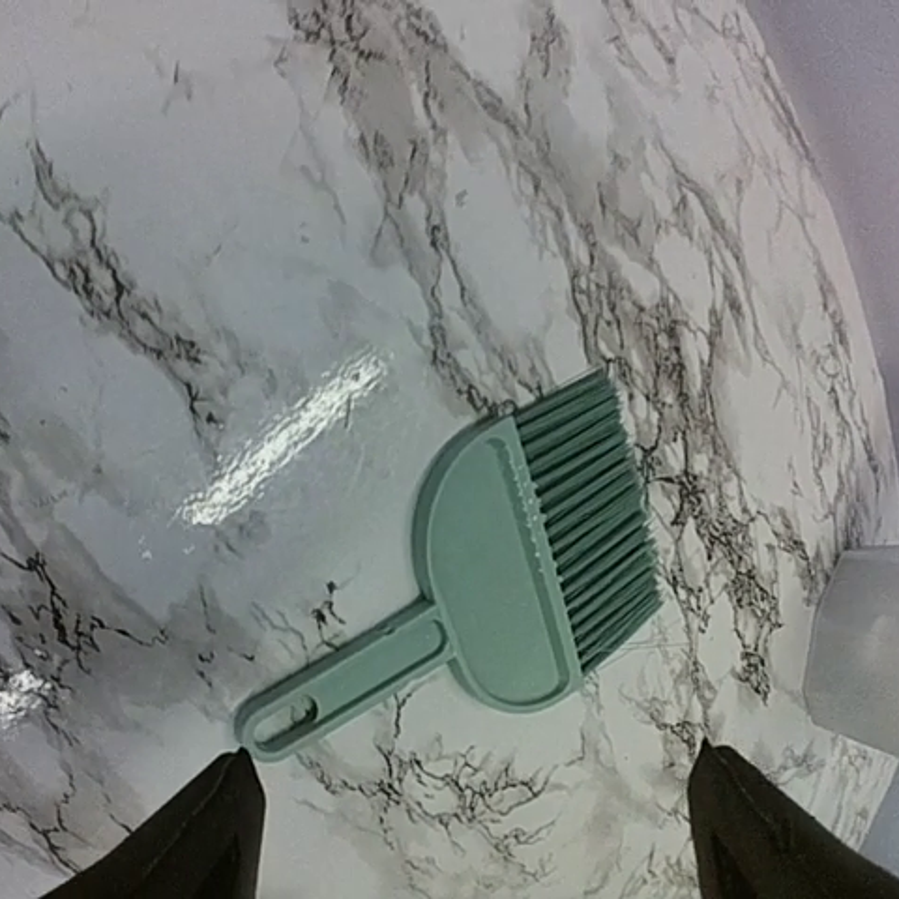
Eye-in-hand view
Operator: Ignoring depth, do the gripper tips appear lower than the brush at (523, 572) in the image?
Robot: Yes
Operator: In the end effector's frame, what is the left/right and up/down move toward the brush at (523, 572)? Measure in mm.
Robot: Right by 19mm; down by 55mm
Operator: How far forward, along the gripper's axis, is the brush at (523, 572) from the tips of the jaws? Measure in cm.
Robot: 14.3cm
